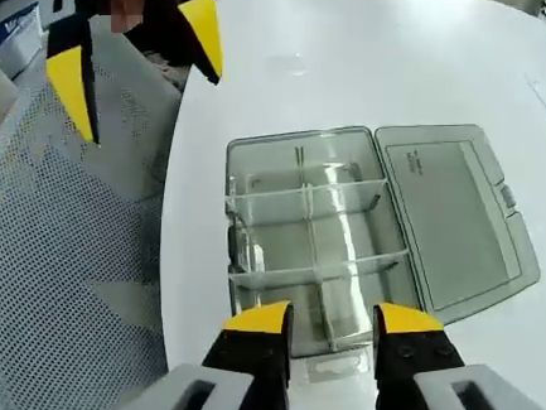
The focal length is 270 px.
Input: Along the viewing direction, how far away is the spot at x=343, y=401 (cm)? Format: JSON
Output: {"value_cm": 15.6}
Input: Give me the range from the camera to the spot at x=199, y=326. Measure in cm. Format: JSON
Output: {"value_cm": 19.6}
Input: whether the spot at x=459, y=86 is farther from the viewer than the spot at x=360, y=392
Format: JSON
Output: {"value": true}
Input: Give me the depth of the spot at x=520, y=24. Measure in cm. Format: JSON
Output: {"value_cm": 38.8}
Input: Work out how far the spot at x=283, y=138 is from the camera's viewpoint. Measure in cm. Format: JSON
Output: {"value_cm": 20.6}
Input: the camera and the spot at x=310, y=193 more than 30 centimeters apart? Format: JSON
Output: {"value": false}
